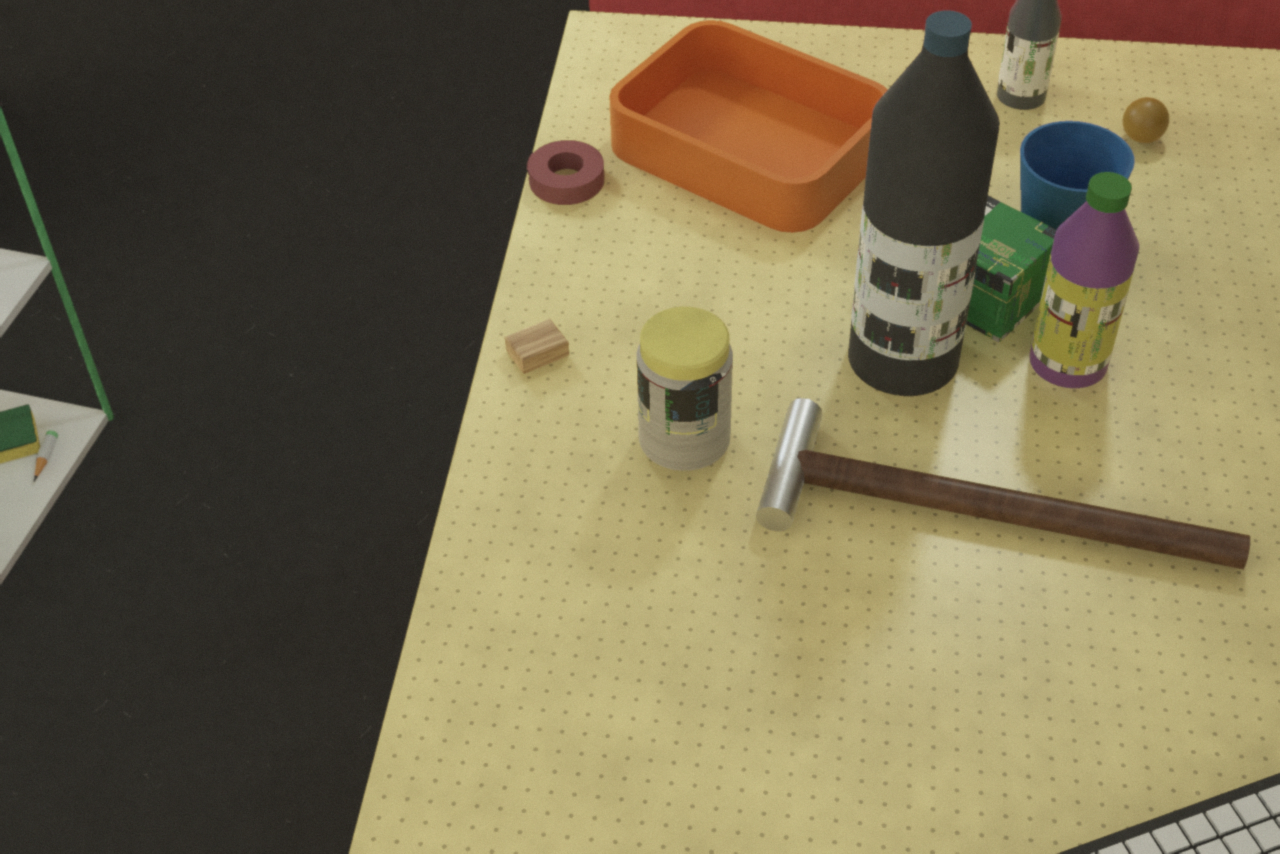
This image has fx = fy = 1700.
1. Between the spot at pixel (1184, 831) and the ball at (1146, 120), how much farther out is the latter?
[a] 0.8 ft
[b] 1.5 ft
[b] 1.5 ft
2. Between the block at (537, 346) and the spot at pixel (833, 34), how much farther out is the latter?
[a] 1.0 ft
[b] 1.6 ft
[a] 1.0 ft
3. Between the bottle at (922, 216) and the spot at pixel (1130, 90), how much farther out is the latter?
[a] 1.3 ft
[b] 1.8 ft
[a] 1.3 ft
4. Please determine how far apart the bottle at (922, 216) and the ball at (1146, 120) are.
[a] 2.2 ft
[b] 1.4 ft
[b] 1.4 ft
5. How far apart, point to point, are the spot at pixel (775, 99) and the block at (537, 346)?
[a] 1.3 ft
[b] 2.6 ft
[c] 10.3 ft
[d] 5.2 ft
[a] 1.3 ft
